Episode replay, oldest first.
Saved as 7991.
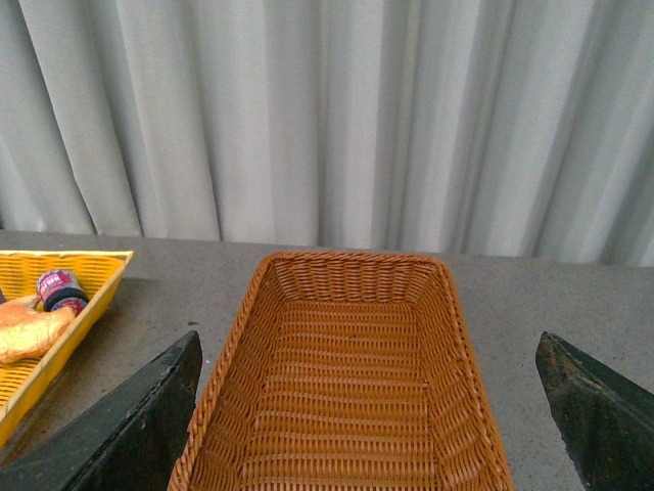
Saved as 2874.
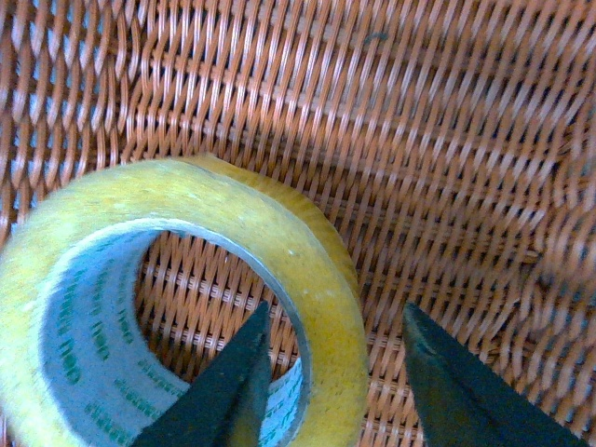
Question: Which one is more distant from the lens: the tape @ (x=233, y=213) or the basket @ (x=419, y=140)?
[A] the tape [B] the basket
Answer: B

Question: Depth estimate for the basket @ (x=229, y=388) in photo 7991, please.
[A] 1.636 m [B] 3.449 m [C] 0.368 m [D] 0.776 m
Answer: C

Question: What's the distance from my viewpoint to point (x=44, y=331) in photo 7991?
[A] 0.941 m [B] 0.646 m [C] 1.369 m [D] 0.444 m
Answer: D

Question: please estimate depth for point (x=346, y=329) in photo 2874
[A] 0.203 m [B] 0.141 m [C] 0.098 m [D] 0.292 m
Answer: C

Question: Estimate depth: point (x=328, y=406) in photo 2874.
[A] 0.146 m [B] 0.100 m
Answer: B

